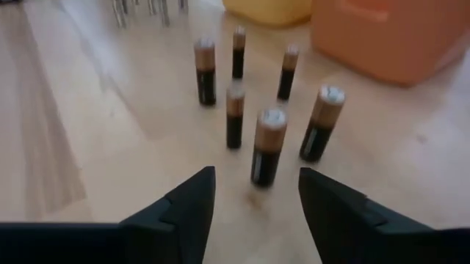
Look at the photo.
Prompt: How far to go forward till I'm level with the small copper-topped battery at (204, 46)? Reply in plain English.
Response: About 7.0 centimetres.

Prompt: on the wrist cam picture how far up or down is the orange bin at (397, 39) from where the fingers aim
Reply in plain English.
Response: Around 6.0 centimetres up, I think.

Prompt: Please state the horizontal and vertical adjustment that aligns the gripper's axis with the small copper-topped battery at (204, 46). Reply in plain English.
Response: Go 3.2 centimetres left and 5.4 centimetres up.

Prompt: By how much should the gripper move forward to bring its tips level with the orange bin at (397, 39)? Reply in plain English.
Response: Around 10.1 centimetres to go.

